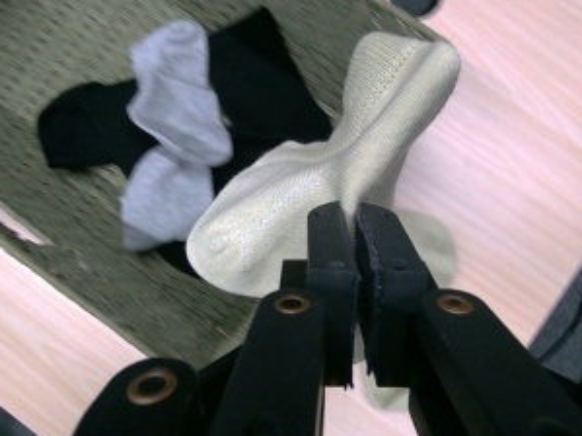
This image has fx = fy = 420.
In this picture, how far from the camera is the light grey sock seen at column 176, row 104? The depth is 350 millimetres.
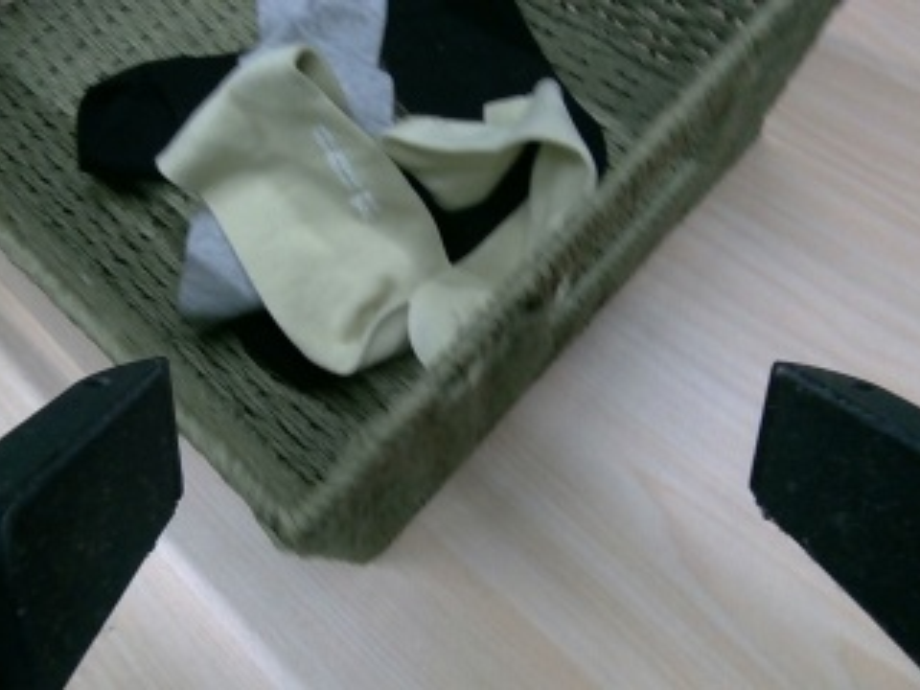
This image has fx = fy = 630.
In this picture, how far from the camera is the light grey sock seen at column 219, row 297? The depth is 254 millimetres.
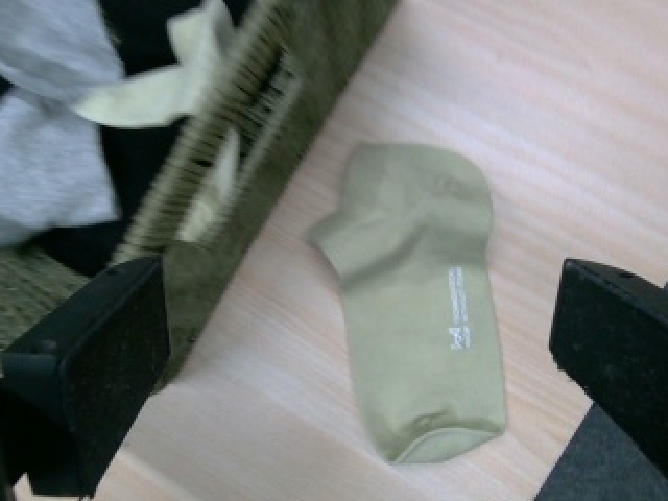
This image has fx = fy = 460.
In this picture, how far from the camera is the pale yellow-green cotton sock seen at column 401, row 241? The depth is 227 millimetres.
